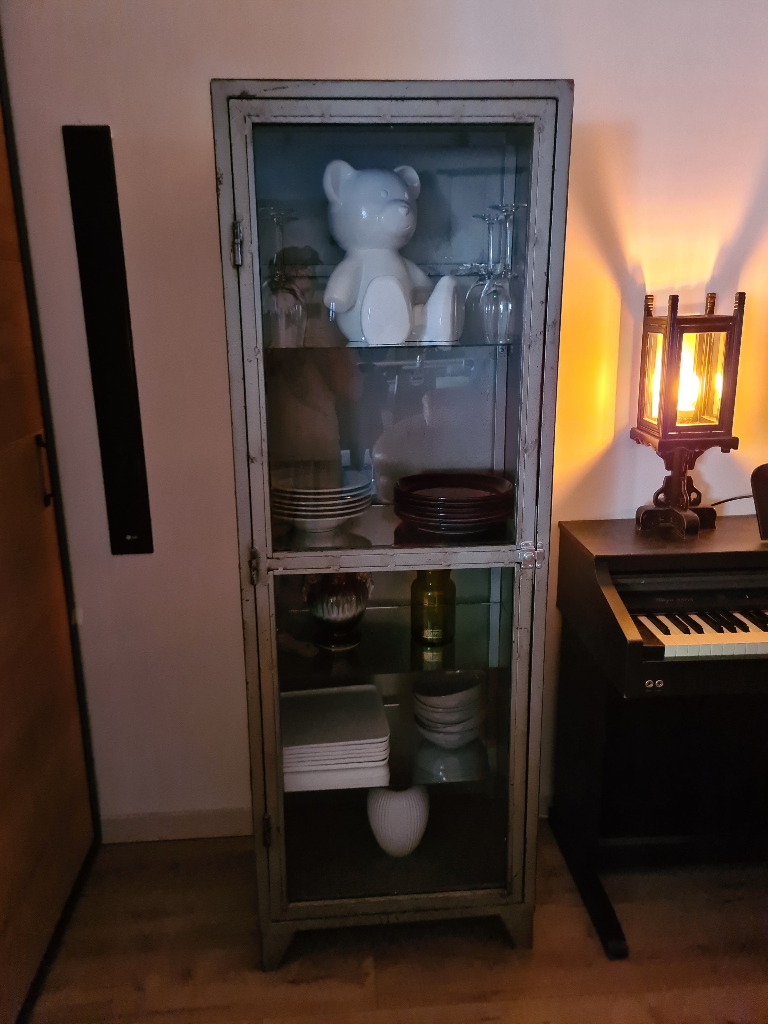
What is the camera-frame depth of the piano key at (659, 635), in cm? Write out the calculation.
Edges: (644, 615), (674, 657)
Actual size parallel to the image plane ~ 10.8 cm
Size in the image = sqrt((674 - 644)**2 + (657 - 615)**2) = 52 px
Focal length ~ 770 px
Distance from the camera = focal length * actual size / size in the image = 770 * 10.8 / 52 = 159.9 cm
